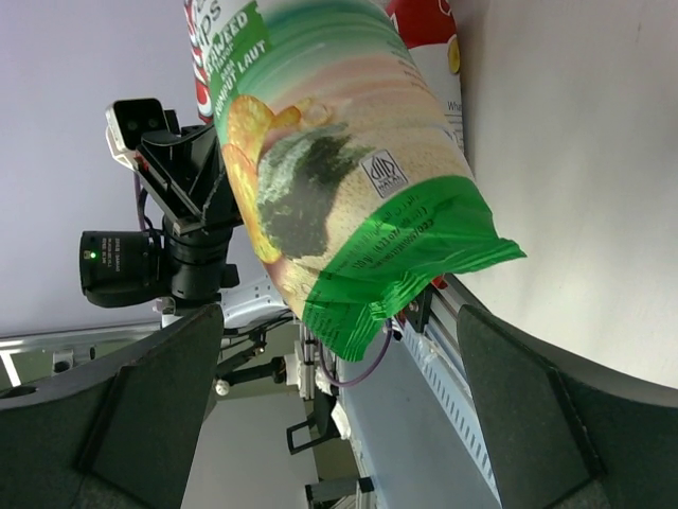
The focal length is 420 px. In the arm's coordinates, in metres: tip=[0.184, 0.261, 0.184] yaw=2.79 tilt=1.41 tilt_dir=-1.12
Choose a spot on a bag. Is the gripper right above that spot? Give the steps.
Bag: at (361, 204)
Spot straight below the gripper: right of the picture
Error right in the picture ≈ 0.008 m (as if seen from straight overhead; perspective puts the point's pixel left of the landing spot)
Error up in the picture ≈ 0.038 m
Picture right, in the arm's axes = (cos(yaw), sin(yaw)) = (cos(2.79), sin(2.79)) = (-0.939, 0.344)
Picture up, in the arm's axes = (-sin(yaw), cos(yaw)) = (-0.344, -0.939)
Move = error right * picture right + error up * picture up = 0.008 * (-0.939, 0.344) + 0.038 * (-0.344, -0.939) = (-0.021, -0.033) m
Goal = tip + move = (0.184, 0.261) + (-0.021, -0.033) = (0.163, 0.228) m
Length of the move = sqrt((-0.021)^2 + (-0.033)^2) = 0.039 m
Lined up (within 0.02 m)? 0.039 >= 0.02, so no
